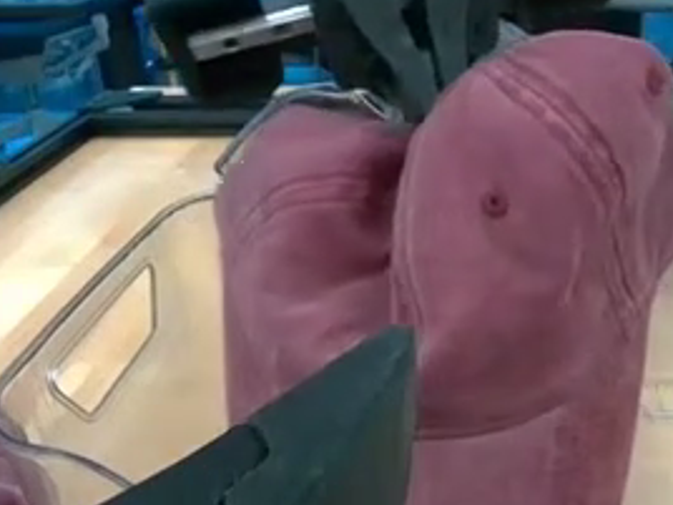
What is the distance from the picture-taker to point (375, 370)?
0.089 metres

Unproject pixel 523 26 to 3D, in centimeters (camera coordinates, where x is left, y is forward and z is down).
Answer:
(-8.5, 35.7, -10.3)

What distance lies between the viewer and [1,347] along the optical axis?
1.533ft

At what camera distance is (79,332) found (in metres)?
0.298

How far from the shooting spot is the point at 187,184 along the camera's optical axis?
26.17 inches

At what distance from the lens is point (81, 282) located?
530 mm

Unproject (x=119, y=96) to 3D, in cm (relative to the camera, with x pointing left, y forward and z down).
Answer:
(20.9, 85.3, -15.5)

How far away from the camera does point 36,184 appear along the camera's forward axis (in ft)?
2.265

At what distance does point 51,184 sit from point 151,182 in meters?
0.079

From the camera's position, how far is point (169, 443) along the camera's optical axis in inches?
14.84

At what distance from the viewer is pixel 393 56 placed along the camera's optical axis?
0.972ft

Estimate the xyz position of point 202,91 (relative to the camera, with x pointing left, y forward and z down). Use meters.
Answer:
(0.054, 0.352, -0.067)

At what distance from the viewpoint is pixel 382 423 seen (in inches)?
3.28
